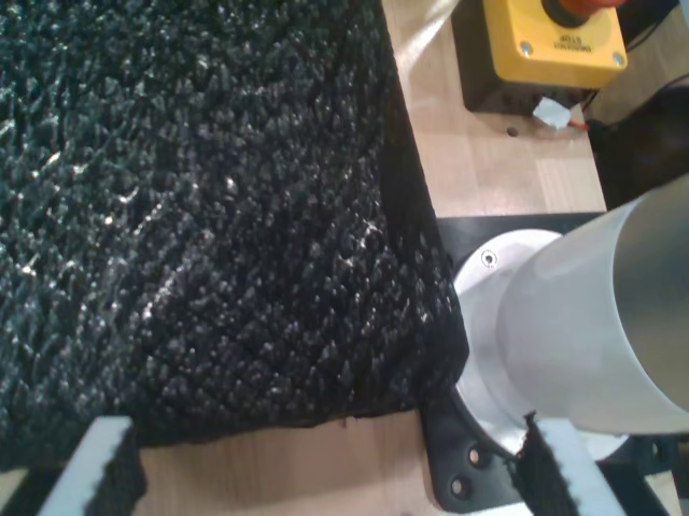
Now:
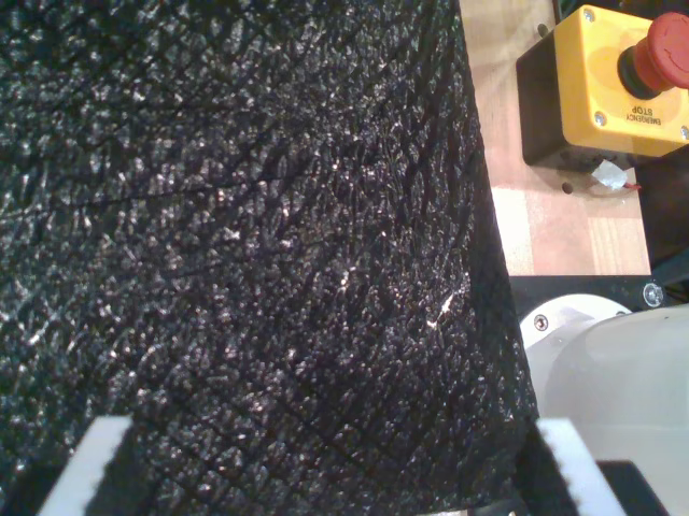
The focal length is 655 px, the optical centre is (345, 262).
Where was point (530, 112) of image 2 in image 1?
[466, 58]
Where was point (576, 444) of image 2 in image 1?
on the gripper
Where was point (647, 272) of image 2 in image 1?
[602, 209]
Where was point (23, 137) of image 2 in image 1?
out of view
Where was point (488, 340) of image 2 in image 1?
[399, 245]
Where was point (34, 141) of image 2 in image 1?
out of view
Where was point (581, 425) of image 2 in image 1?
[523, 341]
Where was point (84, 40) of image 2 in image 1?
out of view
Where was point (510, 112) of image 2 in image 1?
[448, 61]
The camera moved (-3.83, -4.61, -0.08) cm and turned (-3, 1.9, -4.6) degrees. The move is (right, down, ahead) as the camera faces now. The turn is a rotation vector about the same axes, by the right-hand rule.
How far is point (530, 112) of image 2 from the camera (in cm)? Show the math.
In image 1: (466, 58)
Lens distortion: small
Without the rotation = (466, 58) rotated by (3, -1.9, 4.6) degrees = (463, 31)
Shift in y = 31 - 112 = -81 px
Pixels from centre = 31 - 262 = -231 px
Depth = (focal length × move down - pixels from centre × move ahead) / shift = (655 × (-4.61) - (-231) × (-0.08)) / (-81) = (-3019.55 - 18.48) / (-81) = -3038.03 / (-81) = 37.5 cm
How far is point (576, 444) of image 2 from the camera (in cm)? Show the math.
In image 1: it moves with the camera, so can't triangulate
Estimated depth ≈ 11.2 cm
